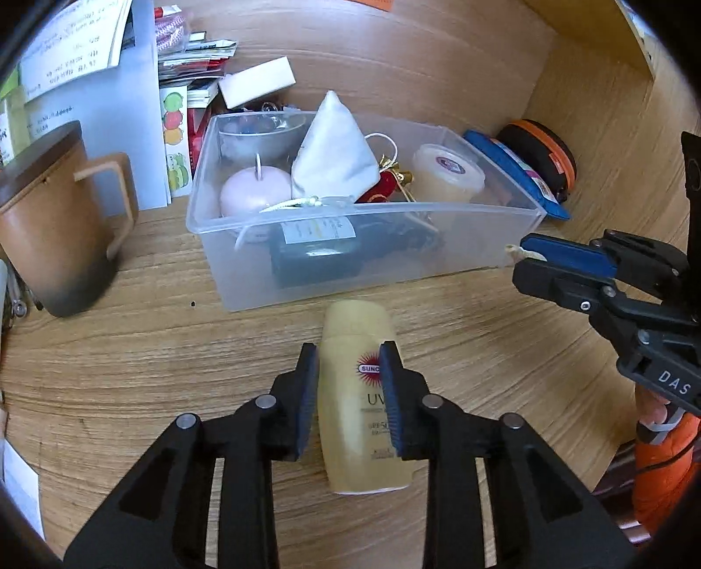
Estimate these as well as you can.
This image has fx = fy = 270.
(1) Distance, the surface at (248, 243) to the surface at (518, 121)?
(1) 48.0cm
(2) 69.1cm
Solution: 1
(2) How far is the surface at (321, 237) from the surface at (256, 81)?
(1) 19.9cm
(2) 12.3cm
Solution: 1
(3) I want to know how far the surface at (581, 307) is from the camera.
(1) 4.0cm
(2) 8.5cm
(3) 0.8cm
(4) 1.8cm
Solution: 2
